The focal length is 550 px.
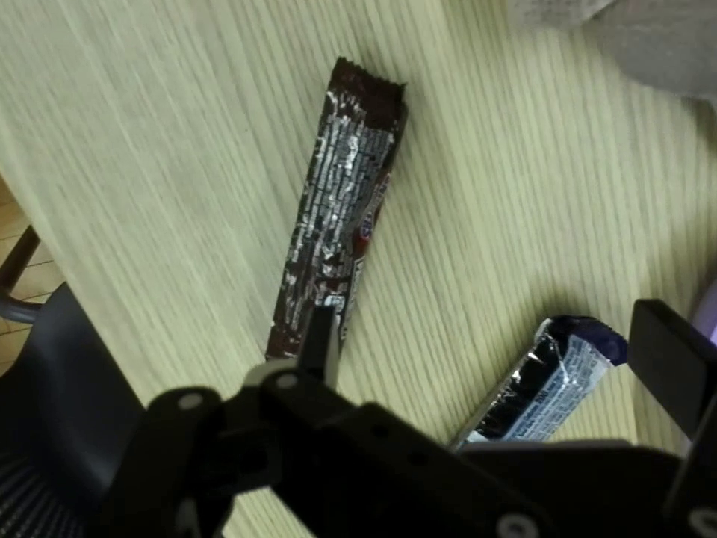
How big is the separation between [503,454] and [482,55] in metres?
0.16

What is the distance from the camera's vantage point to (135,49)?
0.20 meters

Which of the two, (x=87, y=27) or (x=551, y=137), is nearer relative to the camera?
(x=87, y=27)

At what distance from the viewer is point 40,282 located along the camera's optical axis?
1.04 meters

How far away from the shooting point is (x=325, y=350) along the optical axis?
130mm

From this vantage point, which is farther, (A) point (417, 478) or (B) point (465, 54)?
(B) point (465, 54)

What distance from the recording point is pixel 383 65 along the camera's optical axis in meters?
0.21

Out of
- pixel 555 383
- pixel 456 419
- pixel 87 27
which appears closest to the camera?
pixel 87 27

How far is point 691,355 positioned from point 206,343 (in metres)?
0.20

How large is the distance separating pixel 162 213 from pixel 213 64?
6.4 centimetres

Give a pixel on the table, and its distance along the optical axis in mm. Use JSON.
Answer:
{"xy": [145, 150], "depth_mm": 218}

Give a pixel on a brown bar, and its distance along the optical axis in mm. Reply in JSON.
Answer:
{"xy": [339, 209], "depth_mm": 199}

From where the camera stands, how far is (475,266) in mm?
243

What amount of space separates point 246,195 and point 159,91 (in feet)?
0.16

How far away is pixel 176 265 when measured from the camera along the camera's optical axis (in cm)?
23.8

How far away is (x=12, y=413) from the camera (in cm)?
51.9

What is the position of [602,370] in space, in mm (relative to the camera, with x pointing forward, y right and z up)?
(248, 113, -47)

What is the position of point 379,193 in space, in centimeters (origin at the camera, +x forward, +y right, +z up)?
(21.1, 0.8, 2.9)

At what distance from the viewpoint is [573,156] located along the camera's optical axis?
0.22m

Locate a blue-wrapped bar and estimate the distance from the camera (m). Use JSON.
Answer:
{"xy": [556, 381], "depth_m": 0.245}
